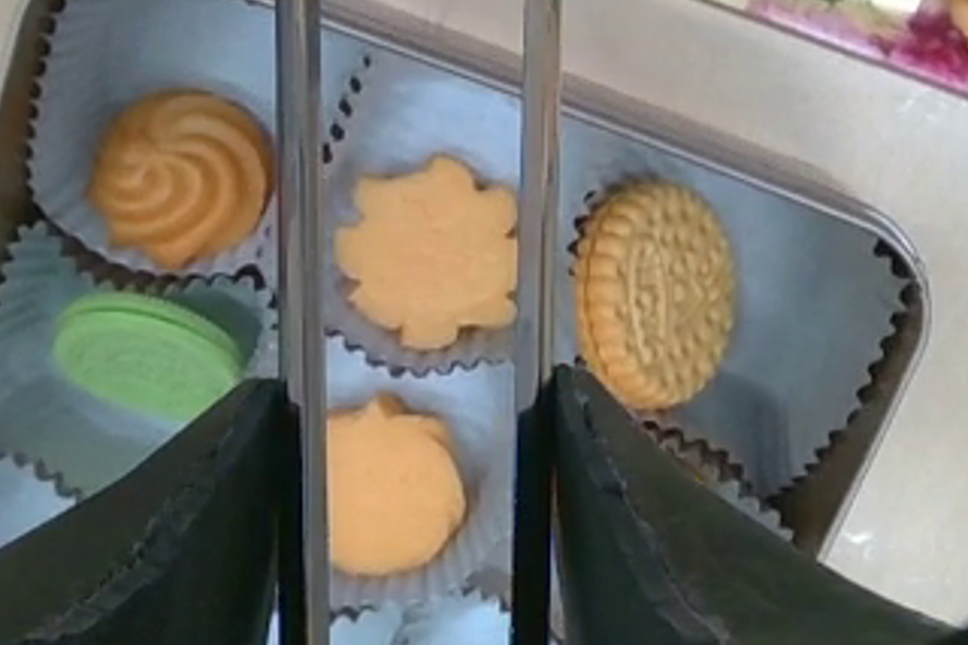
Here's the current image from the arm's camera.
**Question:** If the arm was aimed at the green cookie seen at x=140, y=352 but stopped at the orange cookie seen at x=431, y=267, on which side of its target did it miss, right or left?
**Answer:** Right.

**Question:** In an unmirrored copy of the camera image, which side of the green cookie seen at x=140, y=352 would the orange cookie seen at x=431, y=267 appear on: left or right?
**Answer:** Right.

